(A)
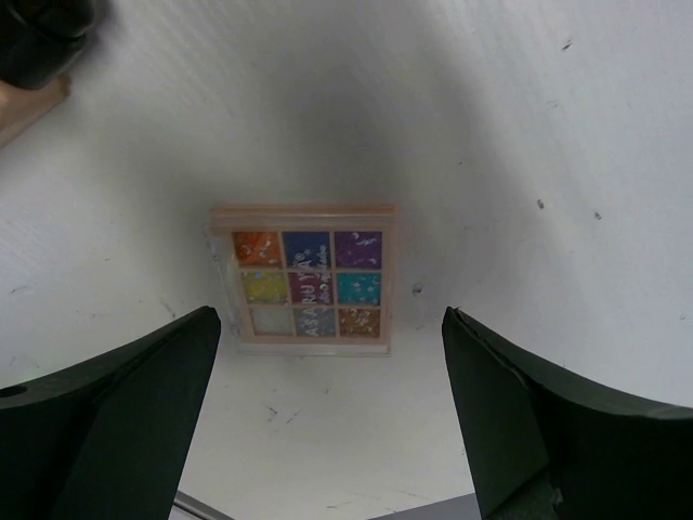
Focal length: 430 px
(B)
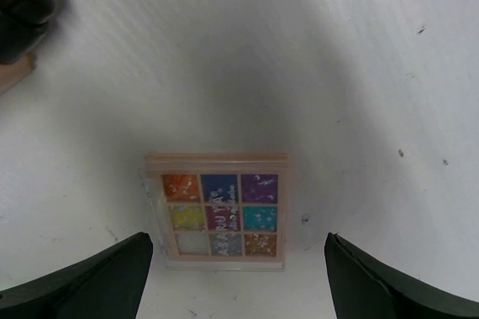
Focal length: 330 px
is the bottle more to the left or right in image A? left
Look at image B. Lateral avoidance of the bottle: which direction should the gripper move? right
